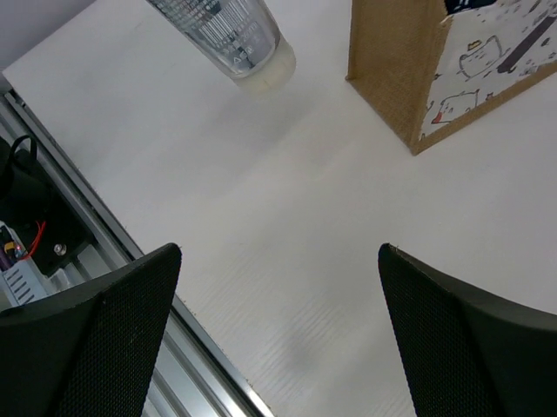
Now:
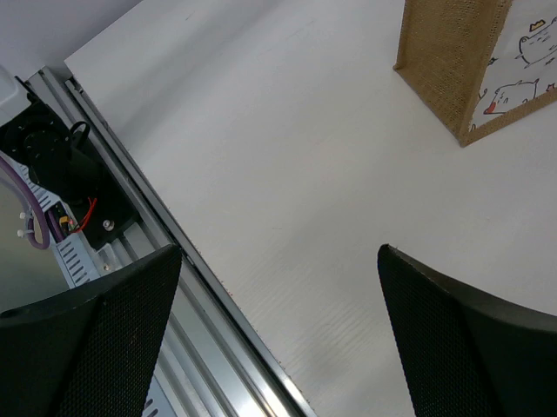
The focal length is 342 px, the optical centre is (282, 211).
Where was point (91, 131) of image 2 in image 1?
[38, 148]
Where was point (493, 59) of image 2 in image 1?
[437, 75]
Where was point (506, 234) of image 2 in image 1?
[457, 239]
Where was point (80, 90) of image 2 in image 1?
[22, 104]
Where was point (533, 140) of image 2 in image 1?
[477, 146]
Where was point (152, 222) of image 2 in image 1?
[108, 244]
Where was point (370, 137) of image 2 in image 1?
[326, 148]
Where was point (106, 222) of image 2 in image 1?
[58, 247]
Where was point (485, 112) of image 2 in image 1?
[432, 122]
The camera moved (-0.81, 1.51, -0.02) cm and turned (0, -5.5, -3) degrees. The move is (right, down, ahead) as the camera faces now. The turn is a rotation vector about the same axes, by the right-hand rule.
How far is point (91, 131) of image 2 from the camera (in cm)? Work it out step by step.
Match in image 1: (38, 148)
Lens distortion: small
Corrected for the turn = (38, 148) rotated by (0, 5.5, 3) degrees = (88, 141)
Disparity in y = 141 − 131 = 10 px
Pixels from centre = 141 − 211 = -70 px
Depth = (focal length × move down − pixels from centre × move ahead) ÷ disparity = (342 × 1.51 − (-70) × (-0.02)) ÷ 10 = (516.42 − 1.4) ÷ 10 = 515.02 ÷ 10 = 51.5 cm
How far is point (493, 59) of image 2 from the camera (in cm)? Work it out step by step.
Match in image 1: (437, 75)
Lens distortion: small
Corrected for the turn = (437, 75) rotated by (0, 5.5, 3) degrees = (486, 78)
Disparity in y = 78 − 59 = 19 px
Pixels from centre = 78 − 211 = -133 px
Depth = (focal length × move down − pixels from centre × move ahead) ÷ disparity = (342 × 1.51 − (-133) × (-0.02)) ÷ 19 = (516.42 − 2.66) ÷ 19 = 513.76 ÷ 19 = 27.0 cm
